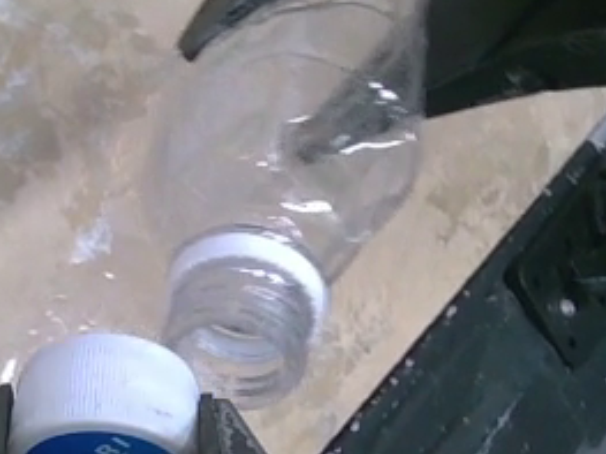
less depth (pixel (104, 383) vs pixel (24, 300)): pixel (104, 383)
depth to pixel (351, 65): 20 cm
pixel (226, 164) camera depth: 18 cm
